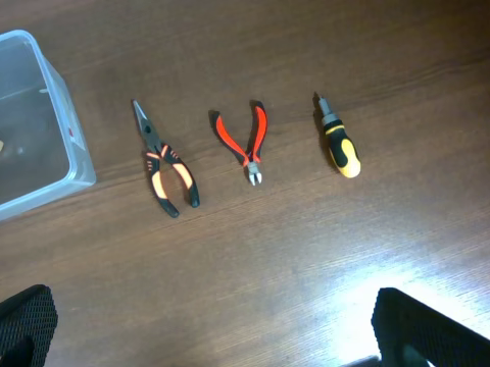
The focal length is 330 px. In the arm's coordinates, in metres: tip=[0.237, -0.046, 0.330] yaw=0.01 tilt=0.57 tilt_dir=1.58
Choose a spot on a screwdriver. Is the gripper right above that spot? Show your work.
Screwdriver: at (342, 147)
Spot straight below the gripper: (214, 246)
Offset right in the picture: about 0.163 m
Offset up in the picture: about 0.127 m
Picture right, in the arm's axes = (cos(yaw), sin(yaw)) = (cos(0.01), sin(0.01)) = (1.000, 0.010)
Picture up, in the arm's axes = (-sin(yaw), cos(yaw)) = (-0.010, 1.000)
Move = offset right * picture right + offset up * picture up = 0.163 * (1.000, 0.010) + 0.127 * (-0.010, 1.000) = (0.162, 0.129) m
Goal = tip + move = (0.237, -0.046) + (0.162, 0.129) = (0.399, 0.083) m
Distance to move = sqrt(0.162^2 + 0.129^2) = 0.207 m
Lined up (within 0.02 m)? 0.207 >= 0.02, so no
